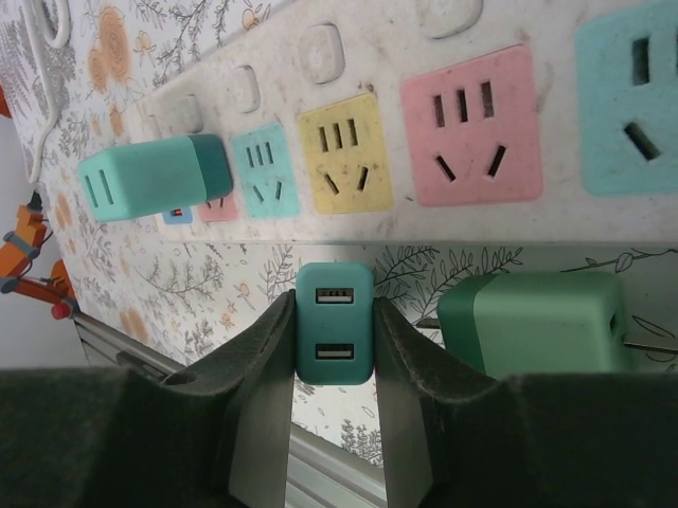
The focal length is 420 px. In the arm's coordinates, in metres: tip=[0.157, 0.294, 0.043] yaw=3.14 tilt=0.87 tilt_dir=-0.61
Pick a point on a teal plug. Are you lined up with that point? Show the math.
Teal plug: pixel (334, 339)
Where the gripper would land if lowered vertically: (392, 276)
Gap right in the image ≈ 0.012 m (as if seen from straight overhead; perspective puts the point's pixel left of the landing spot)
Gap up in the image ≈ -0.002 m
Image right, in the arm's axes = (cos(yaw), sin(yaw)) = (cos(3.14), sin(3.14)) = (-1.000, 0.002)
Image up, in the arm's axes = (-sin(yaw), cos(yaw)) = (-0.002, -1.000)
Move = gap right × image right + gap up × image up = 0.012 × (-1.000, 0.002) + (-0.002) × (-0.002, -1.000) = (-0.012, 0.002) m
Goal = tip + move = (0.157, 0.294) + (-0.012, 0.002) = (0.145, 0.296) m
Length of the move = √((-0.012)² + 0.002²) = 0.012 m
Lined up (within 0.02 m)? 0.012 < 0.02, so yes
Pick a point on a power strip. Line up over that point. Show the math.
Power strip: pixel (424, 64)
Where the gripper would land if lowered vertically: (392, 276)
Gap right in the image ≈ 0.028 m
Gap up in the image ≈ 0.079 m
Image right, in the arm's axes = (cos(yaw), sin(yaw)) = (cos(3.14), sin(3.14)) = (-1.000, 0.002)
Image up, in the arm's axes = (-sin(yaw), cos(yaw)) = (-0.002, -1.000)
Move = gap right × image right + gap up × image up = 0.028 × (-1.000, 0.002) + 0.079 × (-0.002, -1.000) = (-0.028, -0.079) m
Goal = tip + move = (0.157, 0.294) + (-0.028, -0.079) = (0.129, 0.215) m
Length of the move = √((-0.028)² + (-0.079)²) = 0.084 m
Lined up to begin with (within 0.02 m)? 0.084 ≥ 0.02, so no
